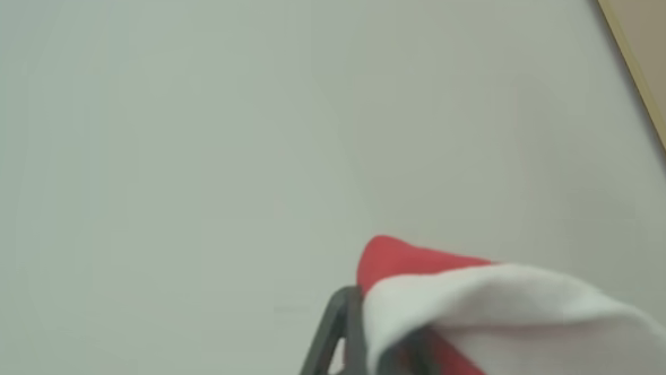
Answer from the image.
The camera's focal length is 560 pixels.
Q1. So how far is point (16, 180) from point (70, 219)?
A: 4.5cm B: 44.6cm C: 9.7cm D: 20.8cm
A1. A

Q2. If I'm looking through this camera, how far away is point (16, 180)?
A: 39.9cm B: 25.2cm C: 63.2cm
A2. A

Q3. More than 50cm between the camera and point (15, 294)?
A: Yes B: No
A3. B

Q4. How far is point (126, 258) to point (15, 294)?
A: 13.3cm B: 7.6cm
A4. B

